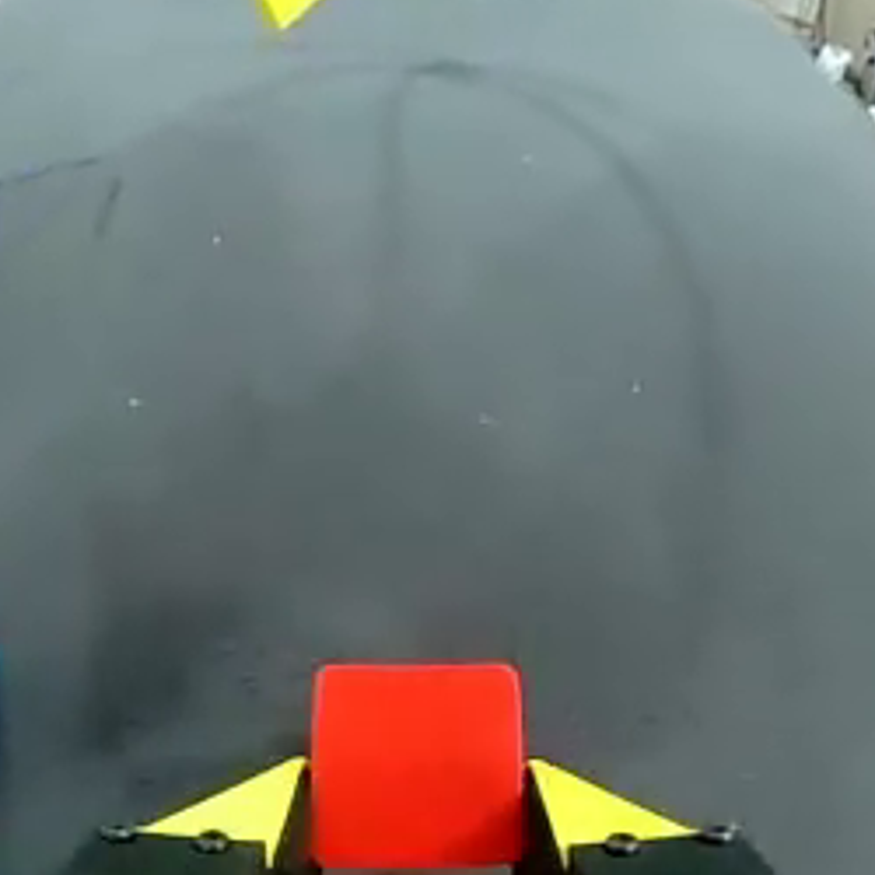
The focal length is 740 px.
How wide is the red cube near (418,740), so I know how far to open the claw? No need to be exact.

3 cm

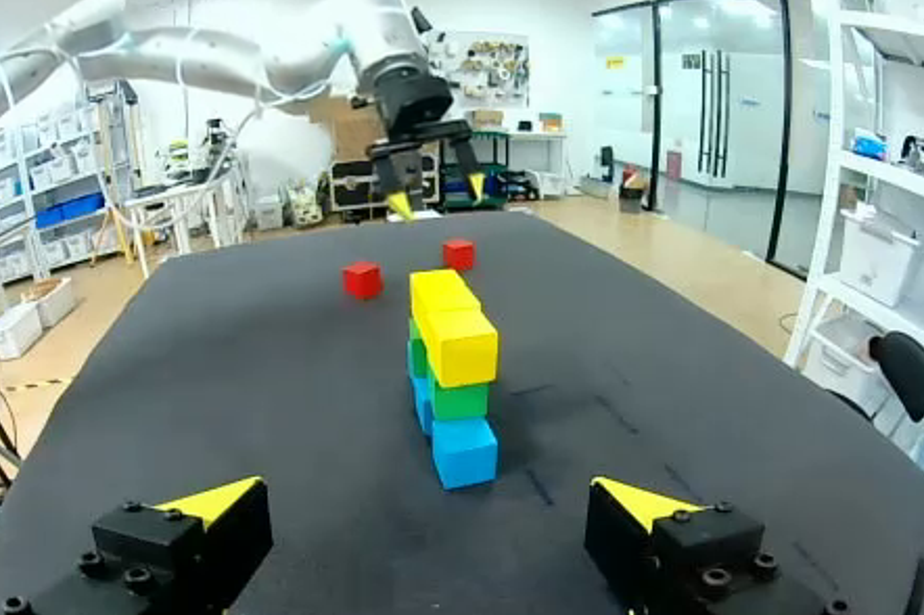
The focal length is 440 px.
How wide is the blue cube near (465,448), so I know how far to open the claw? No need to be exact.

3 cm

